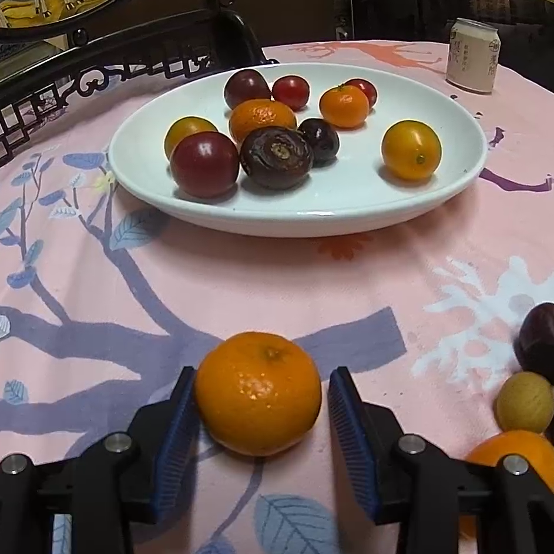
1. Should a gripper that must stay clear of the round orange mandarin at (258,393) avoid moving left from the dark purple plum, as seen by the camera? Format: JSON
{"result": "yes"}
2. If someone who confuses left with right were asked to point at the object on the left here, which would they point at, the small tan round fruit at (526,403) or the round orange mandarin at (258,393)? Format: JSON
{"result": "the small tan round fruit"}
